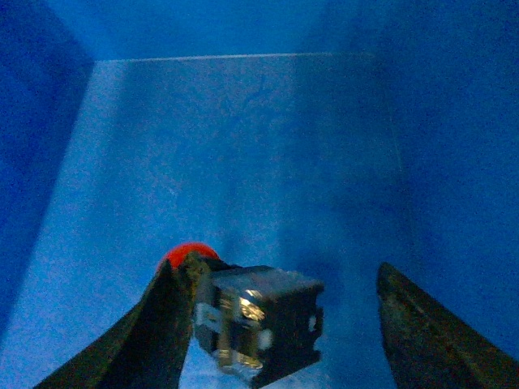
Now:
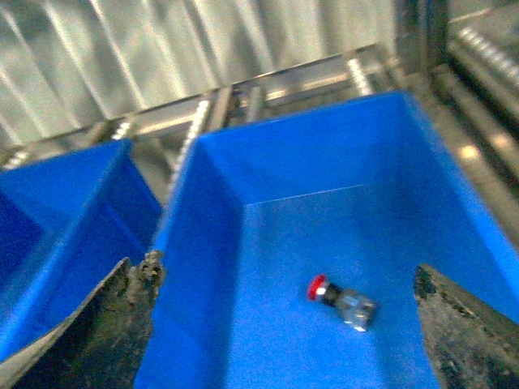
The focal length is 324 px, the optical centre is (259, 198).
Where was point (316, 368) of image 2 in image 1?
out of view
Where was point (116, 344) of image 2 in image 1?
on the gripper
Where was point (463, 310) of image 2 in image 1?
on the gripper
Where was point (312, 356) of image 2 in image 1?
out of view
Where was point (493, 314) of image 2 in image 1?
on the gripper
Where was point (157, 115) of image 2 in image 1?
out of view
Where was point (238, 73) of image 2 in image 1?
out of view
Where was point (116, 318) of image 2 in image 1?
on the gripper
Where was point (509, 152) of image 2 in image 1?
out of view
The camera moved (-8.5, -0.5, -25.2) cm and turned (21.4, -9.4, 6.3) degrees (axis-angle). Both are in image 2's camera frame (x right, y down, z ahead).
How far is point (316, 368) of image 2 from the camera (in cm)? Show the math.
Match in image 1: out of view, so can't triangulate
Estimated depth ≈ 38.3 cm
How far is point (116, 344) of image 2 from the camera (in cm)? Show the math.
Match in image 1: it moves with the camera, so can't triangulate
Estimated depth ≈ 7.5 cm
